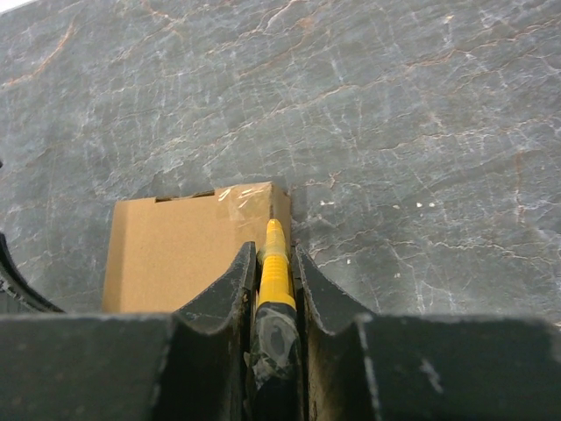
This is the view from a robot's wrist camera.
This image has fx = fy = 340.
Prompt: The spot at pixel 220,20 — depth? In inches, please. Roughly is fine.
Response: Somewhere near 12in.

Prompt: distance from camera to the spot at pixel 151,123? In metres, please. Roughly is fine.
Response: Its depth is about 0.31m.

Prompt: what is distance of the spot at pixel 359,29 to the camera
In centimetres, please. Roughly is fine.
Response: I'd estimate 25cm.

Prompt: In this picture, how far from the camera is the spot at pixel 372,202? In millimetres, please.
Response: 220mm, roughly.

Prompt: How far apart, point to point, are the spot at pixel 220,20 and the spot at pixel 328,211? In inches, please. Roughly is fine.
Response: Roughly 8in.

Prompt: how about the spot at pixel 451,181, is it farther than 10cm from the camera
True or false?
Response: true

